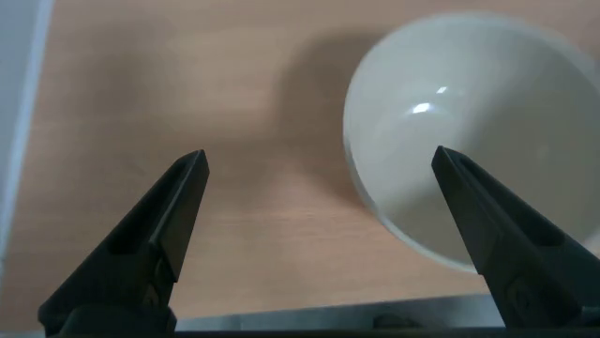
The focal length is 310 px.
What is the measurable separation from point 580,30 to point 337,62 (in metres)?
0.21

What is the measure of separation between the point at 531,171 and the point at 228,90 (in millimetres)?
218

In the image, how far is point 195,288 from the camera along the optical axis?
0.20 metres

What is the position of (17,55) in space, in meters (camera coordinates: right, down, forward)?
(-0.236, -0.095, 0.251)

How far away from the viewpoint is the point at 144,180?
22.3 centimetres

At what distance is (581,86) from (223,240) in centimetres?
22.5

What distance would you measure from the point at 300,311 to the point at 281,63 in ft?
0.62

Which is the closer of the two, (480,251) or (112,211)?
(480,251)

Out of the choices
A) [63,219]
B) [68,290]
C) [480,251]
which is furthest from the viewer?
[63,219]

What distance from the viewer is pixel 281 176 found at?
0.723 feet

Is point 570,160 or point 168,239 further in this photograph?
point 570,160

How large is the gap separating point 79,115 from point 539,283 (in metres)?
0.30

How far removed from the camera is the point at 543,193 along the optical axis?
175mm

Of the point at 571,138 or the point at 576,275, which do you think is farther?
the point at 571,138

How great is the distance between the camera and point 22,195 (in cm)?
22.1

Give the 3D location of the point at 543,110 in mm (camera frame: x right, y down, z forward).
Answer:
(144, -35, 179)

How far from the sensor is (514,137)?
196mm

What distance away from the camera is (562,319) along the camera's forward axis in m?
0.06

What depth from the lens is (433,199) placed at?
0.684 ft

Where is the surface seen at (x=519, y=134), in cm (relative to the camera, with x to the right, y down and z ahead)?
(14.0, -2.3, 19.3)

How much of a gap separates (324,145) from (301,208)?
0.05m

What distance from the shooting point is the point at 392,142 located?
0.22 meters

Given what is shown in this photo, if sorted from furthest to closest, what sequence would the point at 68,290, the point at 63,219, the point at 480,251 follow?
the point at 63,219 > the point at 480,251 > the point at 68,290
